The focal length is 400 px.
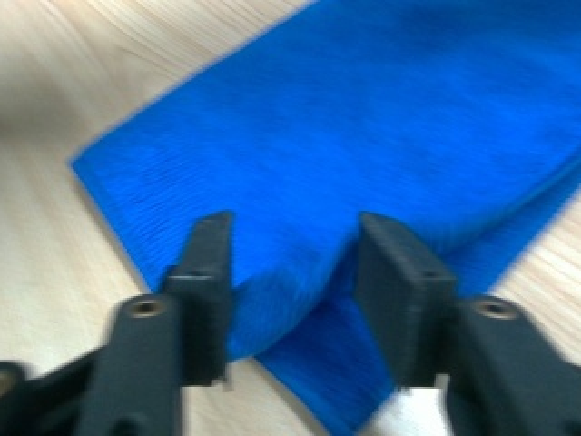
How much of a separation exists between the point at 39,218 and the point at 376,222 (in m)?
0.141

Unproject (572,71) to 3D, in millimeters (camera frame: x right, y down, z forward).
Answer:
(121, -63, 179)

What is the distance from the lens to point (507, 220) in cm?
13.4

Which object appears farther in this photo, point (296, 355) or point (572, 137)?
point (572, 137)

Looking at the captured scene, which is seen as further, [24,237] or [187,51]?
[187,51]

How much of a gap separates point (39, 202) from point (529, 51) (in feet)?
0.749

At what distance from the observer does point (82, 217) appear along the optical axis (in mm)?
157

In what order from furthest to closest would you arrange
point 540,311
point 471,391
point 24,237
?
1. point 24,237
2. point 540,311
3. point 471,391

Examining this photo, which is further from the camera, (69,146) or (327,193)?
(69,146)

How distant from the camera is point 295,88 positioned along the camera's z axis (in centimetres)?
18.3

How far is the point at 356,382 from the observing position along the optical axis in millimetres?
100

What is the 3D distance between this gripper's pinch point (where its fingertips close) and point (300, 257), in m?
0.015

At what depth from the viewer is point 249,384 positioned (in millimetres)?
118

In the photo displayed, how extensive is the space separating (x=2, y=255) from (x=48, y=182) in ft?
0.119

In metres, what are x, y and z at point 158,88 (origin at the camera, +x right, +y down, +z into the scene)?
(-0.066, -0.065, 0.194)

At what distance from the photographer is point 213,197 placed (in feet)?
0.491

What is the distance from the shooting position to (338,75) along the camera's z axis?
186mm

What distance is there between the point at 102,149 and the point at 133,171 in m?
0.022

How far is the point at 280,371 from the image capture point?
0.344ft

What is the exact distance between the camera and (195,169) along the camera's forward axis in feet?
0.523

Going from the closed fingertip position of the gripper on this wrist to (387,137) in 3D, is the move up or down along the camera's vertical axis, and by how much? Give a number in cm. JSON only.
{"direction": "up", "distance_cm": 4.0}

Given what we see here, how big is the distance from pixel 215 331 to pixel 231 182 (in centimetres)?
9.2

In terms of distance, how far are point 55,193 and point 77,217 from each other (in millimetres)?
18

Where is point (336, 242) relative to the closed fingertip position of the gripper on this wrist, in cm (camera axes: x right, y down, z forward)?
(1.5, 0.2, 1.7)

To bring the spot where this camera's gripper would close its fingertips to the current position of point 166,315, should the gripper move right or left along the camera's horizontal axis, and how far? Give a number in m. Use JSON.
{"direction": "left", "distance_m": 0.021}

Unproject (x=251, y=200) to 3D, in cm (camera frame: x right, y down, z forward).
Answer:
(-1.5, -0.7, 14.8)

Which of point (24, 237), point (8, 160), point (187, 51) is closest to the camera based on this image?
point (24, 237)
